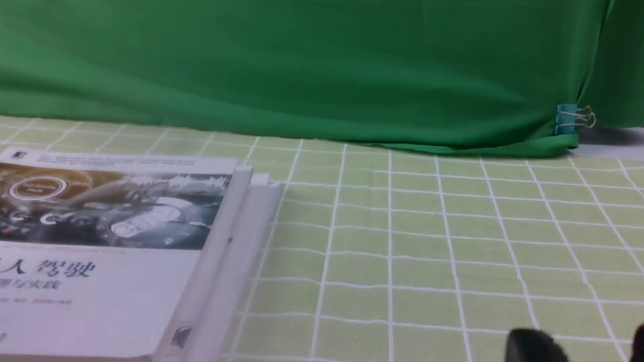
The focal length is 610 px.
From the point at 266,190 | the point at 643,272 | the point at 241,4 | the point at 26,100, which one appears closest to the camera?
the point at 643,272

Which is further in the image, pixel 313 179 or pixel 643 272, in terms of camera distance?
pixel 313 179

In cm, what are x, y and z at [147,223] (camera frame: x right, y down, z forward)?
(-11.4, 2.8, 41.3)

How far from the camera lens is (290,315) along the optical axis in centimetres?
38.3

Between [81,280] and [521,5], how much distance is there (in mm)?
439

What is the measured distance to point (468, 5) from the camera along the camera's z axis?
1.873ft

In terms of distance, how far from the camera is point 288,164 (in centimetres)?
58.5

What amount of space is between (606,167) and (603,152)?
0.037 metres

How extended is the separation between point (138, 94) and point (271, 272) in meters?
0.316

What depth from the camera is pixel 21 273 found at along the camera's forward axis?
360 mm

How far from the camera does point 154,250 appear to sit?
15.10 inches

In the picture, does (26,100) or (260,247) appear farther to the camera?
(26,100)

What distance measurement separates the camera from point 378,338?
36.3 cm

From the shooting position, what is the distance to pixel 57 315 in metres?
0.326

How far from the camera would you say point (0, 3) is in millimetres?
644

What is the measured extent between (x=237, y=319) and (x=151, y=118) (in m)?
0.344

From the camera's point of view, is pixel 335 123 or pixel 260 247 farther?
pixel 335 123

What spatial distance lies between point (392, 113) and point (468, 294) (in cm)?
27.0

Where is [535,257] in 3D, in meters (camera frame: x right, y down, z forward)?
(0.159, 0.057, 0.444)

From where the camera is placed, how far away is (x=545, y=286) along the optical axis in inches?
16.21

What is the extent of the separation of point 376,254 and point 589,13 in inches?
12.44

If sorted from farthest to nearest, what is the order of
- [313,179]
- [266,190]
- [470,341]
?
1. [313,179]
2. [266,190]
3. [470,341]

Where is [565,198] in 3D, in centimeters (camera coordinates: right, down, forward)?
(21.5, 1.6, 52.9)
